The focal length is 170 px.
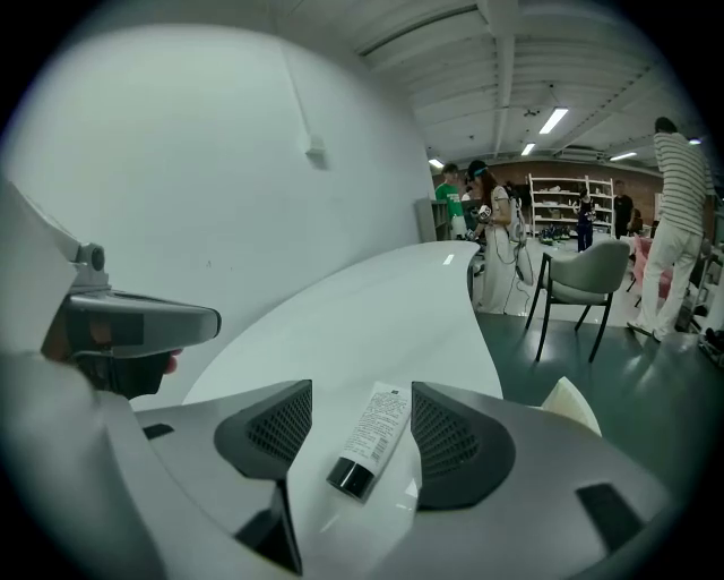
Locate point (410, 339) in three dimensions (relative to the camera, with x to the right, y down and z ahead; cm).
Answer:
(8.3, 6.6, 26.6)

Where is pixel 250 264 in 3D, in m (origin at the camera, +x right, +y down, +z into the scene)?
(-0.346, -0.108, 0.492)

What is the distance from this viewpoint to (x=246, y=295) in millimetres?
489

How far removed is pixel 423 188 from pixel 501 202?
81.2 centimetres

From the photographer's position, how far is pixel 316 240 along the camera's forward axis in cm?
67.9

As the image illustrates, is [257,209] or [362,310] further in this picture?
[257,209]

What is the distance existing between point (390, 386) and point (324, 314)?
263mm

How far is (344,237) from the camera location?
796 mm

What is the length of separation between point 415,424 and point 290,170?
78.9 cm

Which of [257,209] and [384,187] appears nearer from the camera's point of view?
[257,209]

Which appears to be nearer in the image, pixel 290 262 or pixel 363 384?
pixel 363 384

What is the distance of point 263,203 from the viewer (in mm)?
494

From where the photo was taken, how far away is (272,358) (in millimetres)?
305

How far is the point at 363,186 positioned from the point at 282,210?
1.783 feet

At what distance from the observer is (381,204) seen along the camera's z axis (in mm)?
1018

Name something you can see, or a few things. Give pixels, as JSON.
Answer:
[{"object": "white makeup tube", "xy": [376, 434]}]

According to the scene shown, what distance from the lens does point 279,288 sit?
0.578 m

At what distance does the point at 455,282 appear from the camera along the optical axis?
40.0 cm
